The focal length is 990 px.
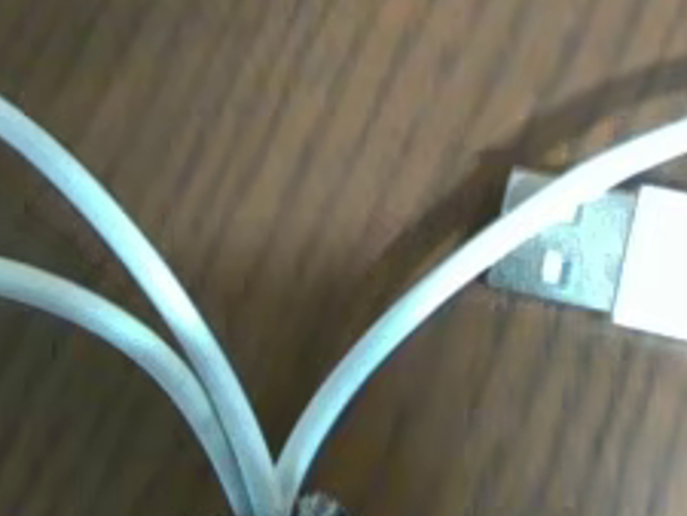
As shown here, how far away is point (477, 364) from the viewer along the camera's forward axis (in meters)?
0.102

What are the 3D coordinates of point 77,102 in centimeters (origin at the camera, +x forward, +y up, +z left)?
(11.0, 1.8, 3.0)

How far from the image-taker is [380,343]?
0.326 ft

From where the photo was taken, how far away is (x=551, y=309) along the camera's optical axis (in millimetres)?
103

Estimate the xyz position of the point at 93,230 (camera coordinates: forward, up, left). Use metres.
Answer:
(0.107, 0.003, 0.028)

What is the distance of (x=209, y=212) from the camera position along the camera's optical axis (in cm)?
10.6

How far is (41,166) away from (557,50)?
5.7cm

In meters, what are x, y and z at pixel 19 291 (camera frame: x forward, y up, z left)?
(0.100, -0.003, 0.033)

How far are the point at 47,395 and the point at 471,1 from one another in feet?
0.205

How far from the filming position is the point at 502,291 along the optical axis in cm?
10.4

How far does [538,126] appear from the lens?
0.107 metres

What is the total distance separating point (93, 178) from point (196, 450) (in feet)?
0.103

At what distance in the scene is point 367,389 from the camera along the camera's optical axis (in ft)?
0.335

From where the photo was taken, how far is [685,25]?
10.8cm

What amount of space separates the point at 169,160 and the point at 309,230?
1.7 cm

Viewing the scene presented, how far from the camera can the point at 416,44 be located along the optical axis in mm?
109

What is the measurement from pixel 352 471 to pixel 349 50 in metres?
0.045

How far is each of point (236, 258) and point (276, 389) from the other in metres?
0.015
